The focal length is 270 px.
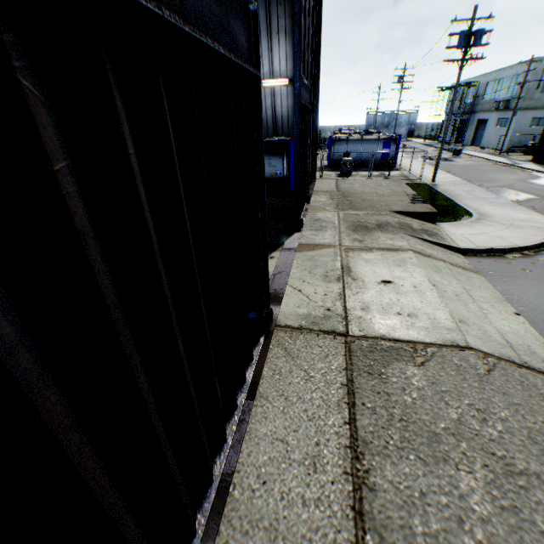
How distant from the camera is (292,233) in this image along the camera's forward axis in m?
10.5

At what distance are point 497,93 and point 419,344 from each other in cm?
5150

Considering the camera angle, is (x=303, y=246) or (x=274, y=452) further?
(x=303, y=246)

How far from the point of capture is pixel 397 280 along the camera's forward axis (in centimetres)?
728

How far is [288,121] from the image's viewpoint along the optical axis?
1792 centimetres

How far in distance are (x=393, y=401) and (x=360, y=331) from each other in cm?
161

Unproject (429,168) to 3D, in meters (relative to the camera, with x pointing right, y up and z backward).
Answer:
(15.24, 9.98, -26.30)

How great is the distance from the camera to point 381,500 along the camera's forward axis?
10.1ft

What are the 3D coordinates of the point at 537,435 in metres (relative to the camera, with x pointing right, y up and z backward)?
(3.60, -2.22, -3.69)

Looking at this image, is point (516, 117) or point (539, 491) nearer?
point (539, 491)

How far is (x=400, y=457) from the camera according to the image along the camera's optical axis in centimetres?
346

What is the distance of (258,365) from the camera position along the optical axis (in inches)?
189

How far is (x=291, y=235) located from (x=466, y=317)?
5989 mm

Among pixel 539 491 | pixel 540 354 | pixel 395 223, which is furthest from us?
pixel 395 223

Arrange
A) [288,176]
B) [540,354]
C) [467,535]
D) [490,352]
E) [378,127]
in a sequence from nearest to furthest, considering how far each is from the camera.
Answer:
[467,535] → [490,352] → [540,354] → [288,176] → [378,127]

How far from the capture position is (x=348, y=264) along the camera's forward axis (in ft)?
26.7

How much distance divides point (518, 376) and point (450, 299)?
2.18 meters

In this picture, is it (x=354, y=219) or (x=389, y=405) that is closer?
(x=389, y=405)

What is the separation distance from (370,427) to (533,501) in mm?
1761

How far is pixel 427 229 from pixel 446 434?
9.55 m

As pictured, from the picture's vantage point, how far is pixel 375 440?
3.65 metres

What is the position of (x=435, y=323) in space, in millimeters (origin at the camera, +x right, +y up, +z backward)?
(3428, -1078, -5699)

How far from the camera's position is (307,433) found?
12.3 ft
